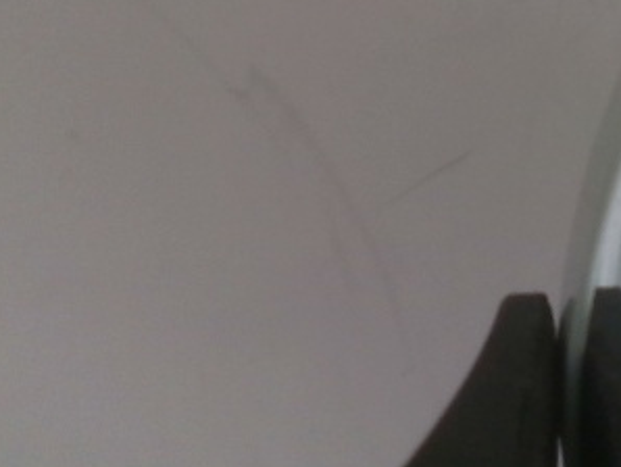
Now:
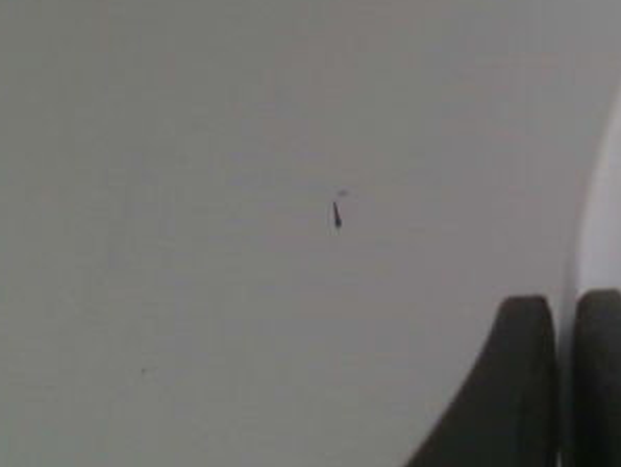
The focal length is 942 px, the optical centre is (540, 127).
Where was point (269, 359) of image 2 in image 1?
out of view
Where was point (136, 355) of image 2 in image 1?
out of view
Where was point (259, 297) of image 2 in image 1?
out of view
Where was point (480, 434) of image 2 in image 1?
on the gripper
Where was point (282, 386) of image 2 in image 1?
out of view
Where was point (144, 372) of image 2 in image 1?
out of view
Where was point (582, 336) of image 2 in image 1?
on the gripper
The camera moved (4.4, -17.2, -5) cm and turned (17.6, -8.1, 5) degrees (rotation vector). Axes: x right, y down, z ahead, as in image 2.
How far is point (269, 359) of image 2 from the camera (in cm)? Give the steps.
Match in image 1: out of view, so can't triangulate
Estimated depth ≈ 28.7 cm
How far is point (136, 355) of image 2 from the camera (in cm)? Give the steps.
Match in image 1: out of view, so can't triangulate
Estimated depth ≈ 28.0 cm
